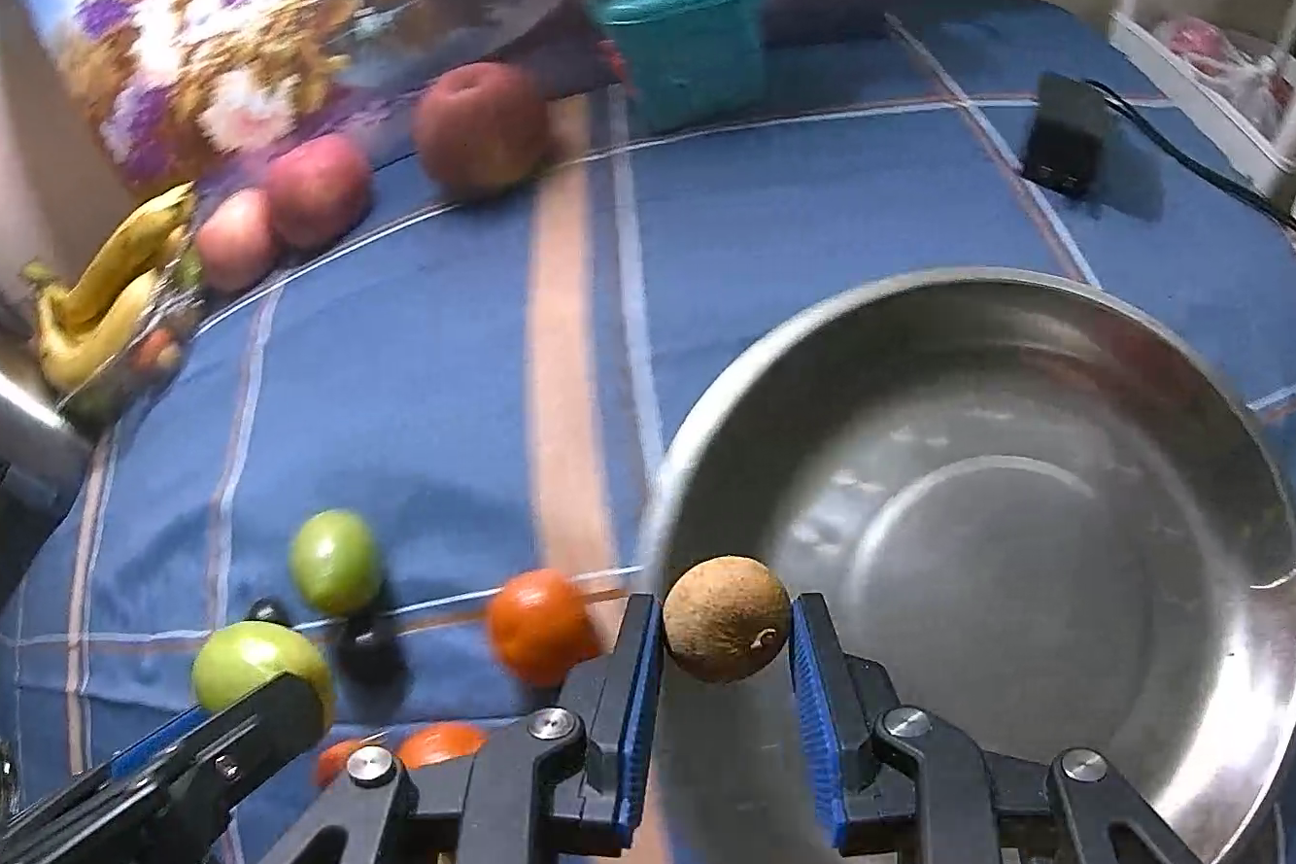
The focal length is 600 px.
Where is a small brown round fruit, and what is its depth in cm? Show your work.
Position in the image: (725, 618)
Edges: (665, 632), (790, 606)
Size in the image = √((790 − 665)² + (632 − 606)²) = 128 px
Physical size ≈ 2.5 cm
Depth = focal length × physical size / size in the image = 600 × 2.5 / 128 = 11.7 cm
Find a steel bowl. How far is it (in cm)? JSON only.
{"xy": [1014, 531], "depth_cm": 18.5}
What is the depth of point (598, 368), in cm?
22.8
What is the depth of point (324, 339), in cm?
26.7
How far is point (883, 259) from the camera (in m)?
0.235
